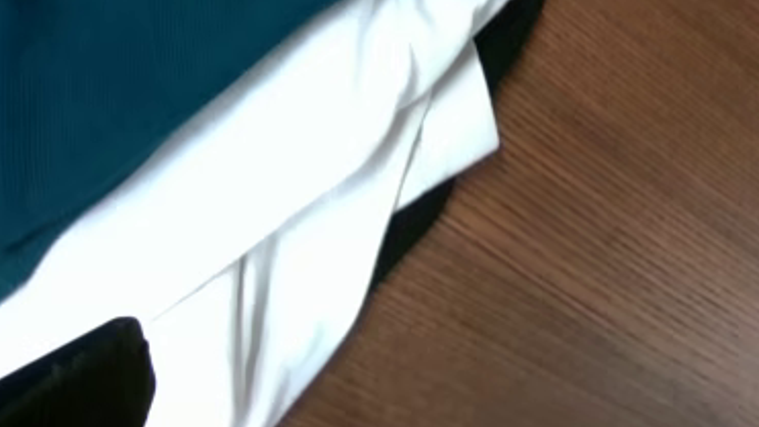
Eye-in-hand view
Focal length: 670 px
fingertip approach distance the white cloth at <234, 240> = 2.6 inches
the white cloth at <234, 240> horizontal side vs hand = left
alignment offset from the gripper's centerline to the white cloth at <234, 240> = left by 2.4 inches / down by 1.1 inches
